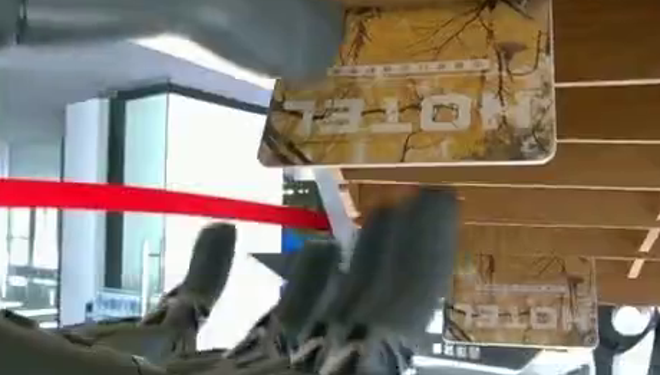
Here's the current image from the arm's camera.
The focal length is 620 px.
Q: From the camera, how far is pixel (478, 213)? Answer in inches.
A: 8.1 in
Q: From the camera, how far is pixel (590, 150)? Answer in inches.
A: 7.0 in
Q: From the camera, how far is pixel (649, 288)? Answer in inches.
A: 9.3 in
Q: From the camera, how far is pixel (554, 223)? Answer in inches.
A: 7.9 in
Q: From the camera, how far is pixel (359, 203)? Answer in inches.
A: 8.6 in
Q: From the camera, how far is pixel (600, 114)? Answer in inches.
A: 6.2 in
